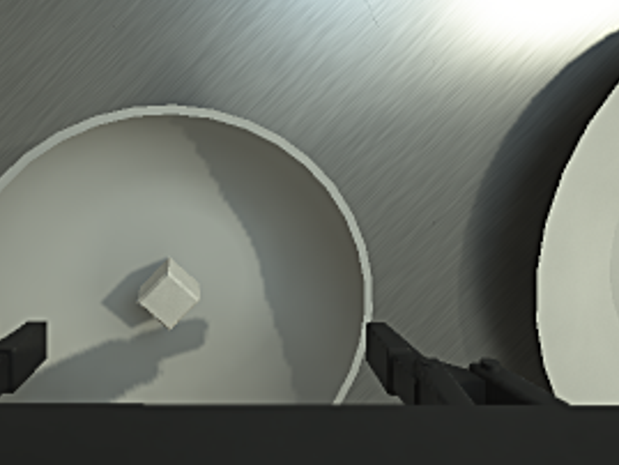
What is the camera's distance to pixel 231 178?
0.18m

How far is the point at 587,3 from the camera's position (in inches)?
8.35

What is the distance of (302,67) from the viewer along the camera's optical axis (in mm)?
186

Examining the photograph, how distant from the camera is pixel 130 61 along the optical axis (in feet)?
0.54

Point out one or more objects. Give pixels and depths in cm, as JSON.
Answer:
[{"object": "block", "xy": [169, 293], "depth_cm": 17.7}, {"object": "bowl", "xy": [143, 215], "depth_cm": 18.2}]

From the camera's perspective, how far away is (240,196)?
0.19 meters

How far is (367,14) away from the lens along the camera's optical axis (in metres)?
0.19

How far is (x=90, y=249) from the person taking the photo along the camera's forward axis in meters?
0.18

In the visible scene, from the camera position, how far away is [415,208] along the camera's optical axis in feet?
0.72

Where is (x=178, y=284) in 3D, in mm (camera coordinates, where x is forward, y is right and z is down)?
(177, -53, 19)
